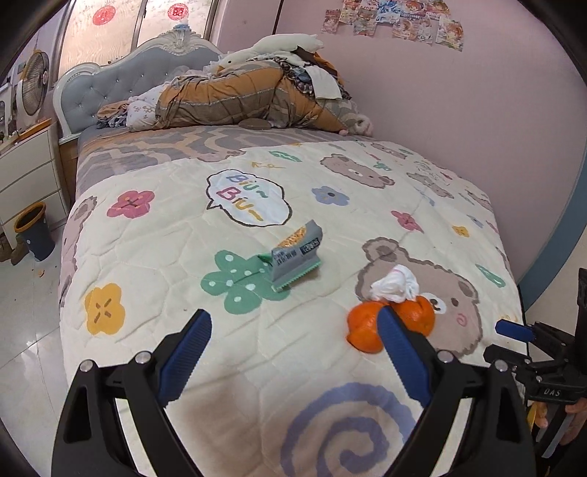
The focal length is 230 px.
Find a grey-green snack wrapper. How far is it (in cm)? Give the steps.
Position in the image: (295, 257)
Edges: (270, 277), (322, 237)
Span in pixels = sqrt((322 - 270)**2 + (277 - 237)**2) = 66 px
Actual span ~ 7.2 cm
Depth = focal length * actual span / span in pixels = 230 * 7.2 / 66 = 25.1 cm
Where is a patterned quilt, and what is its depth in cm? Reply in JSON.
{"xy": [154, 257], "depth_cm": 22.4}
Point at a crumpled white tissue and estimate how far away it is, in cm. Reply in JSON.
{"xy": [396, 283], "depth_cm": 23.1}
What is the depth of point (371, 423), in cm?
13.5
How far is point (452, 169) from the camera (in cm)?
123.1
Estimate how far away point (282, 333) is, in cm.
19.3
